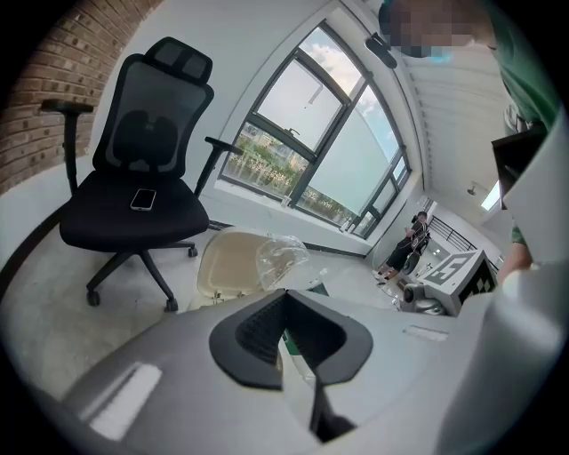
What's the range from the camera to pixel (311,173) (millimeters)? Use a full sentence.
Pixel (311,173) appears at a camera distance of 1505 mm.
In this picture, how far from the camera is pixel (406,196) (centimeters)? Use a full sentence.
The camera is separated from pixel (406,196) by 248.0 cm.
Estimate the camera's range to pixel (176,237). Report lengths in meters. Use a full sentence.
Pixel (176,237) has a depth from the camera of 0.376 m.
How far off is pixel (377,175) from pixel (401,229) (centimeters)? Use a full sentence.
The distance from pixel (401,229) to pixel (377,175) is 142.0 cm.
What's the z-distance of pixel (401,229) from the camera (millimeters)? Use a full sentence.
Pixel (401,229) appears at a camera distance of 2452 mm.
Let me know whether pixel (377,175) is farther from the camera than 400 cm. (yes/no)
No.
